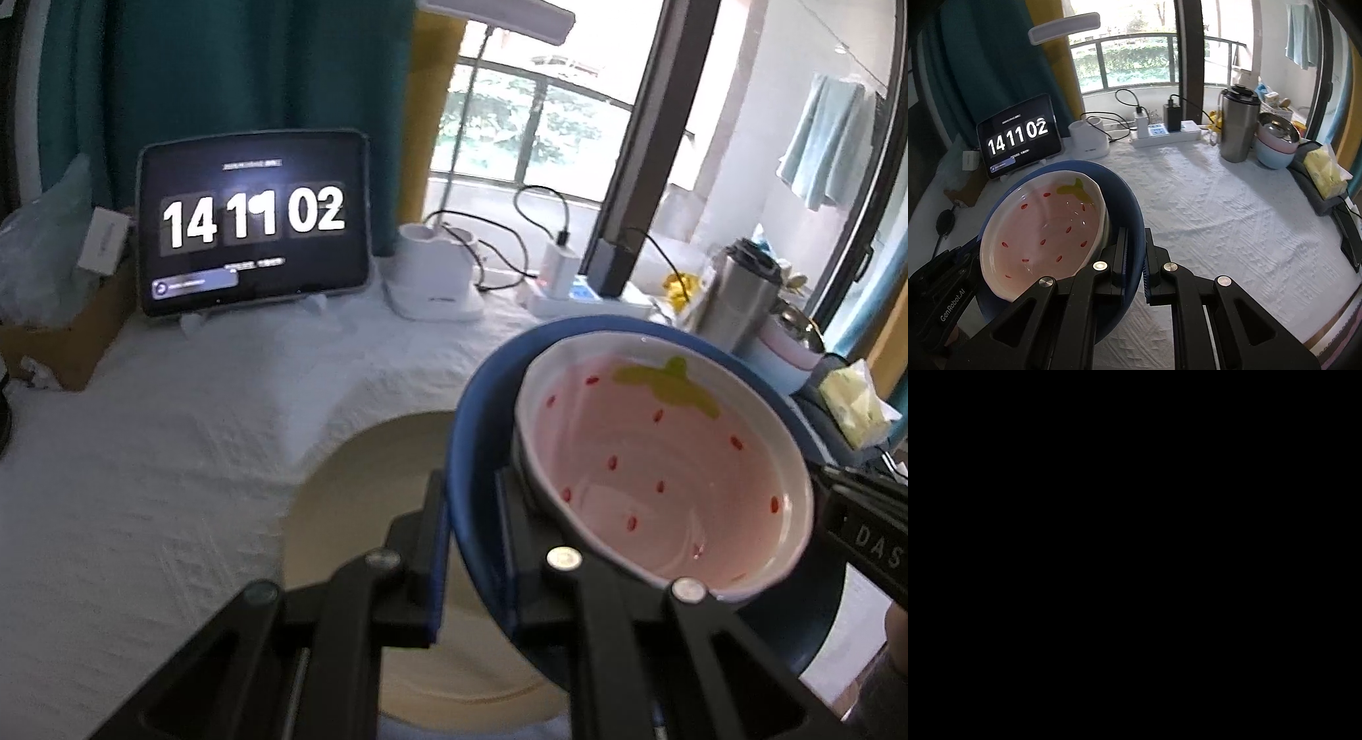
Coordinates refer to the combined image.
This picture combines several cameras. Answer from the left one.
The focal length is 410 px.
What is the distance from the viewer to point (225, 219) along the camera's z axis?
327 mm

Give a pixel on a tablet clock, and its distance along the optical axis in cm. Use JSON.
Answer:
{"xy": [253, 221], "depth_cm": 34.2}

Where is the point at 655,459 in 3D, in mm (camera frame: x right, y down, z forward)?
(92, 41, 165)

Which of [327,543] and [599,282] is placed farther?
[599,282]

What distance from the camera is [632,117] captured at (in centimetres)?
51.8

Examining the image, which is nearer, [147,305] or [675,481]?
[675,481]

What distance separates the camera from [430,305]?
0.423 metres

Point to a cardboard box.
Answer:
[59, 337]

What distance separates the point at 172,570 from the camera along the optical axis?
0.171 meters

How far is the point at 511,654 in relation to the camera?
174mm

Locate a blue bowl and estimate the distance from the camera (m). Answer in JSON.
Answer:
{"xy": [474, 430], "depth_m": 0.124}

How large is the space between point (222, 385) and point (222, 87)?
1.008 feet

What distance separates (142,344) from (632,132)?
2.361 ft

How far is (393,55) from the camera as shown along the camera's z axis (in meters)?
0.303

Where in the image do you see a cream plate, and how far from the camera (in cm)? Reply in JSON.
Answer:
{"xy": [356, 503], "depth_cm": 23.1}

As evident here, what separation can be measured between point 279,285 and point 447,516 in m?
0.342

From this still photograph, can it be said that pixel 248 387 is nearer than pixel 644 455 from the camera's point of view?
No

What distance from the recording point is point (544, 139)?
1815mm

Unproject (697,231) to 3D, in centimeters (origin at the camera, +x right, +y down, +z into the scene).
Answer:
(149.1, -87.1, 206.7)

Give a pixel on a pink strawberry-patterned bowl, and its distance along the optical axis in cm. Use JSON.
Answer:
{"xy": [659, 470], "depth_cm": 16.3}

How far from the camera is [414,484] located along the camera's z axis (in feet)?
0.804

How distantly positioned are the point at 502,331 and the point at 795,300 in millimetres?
500
